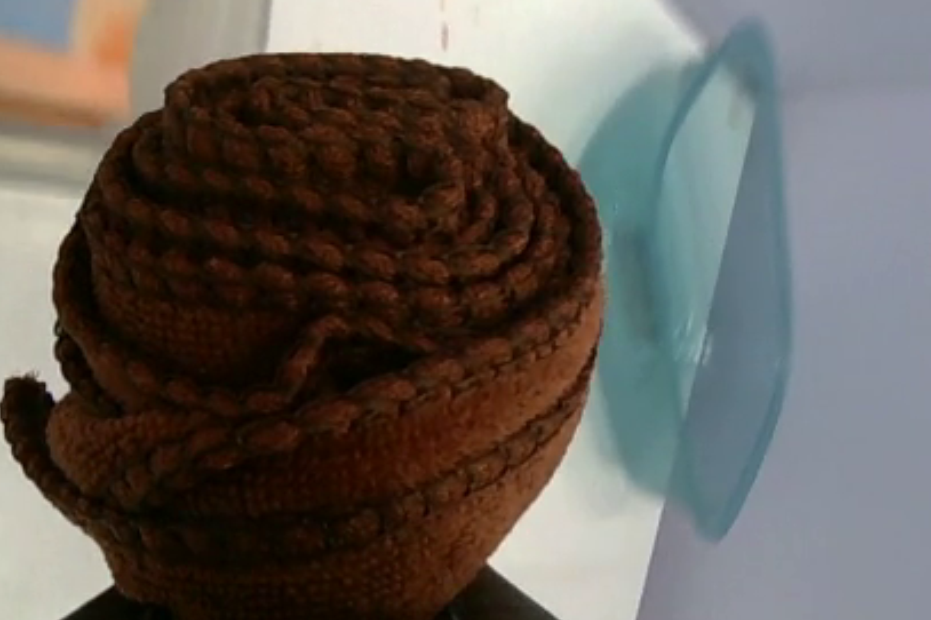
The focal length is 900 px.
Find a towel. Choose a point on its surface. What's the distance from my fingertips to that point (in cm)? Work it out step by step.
Where the fingertips would meet: at (326, 500), depth ~ 14.8 cm
Towel: at (332, 287), depth ~ 8.1 cm
Ahead = object depth - fingertip depth = 8.1 - 14.8 = -6.7 cm
Right of the fingertips ~ 0.4 cm
Down from the fingertips ~ -3.0 cm
Total distance = sqrt(ahead**2 + right**2 + down**2) = sqrt((-6.7)**2 + 0.4**2 + (-3.0)**2) = 7.4 cm
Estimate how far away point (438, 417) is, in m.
0.081
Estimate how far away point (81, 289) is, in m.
0.094
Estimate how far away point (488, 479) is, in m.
0.088
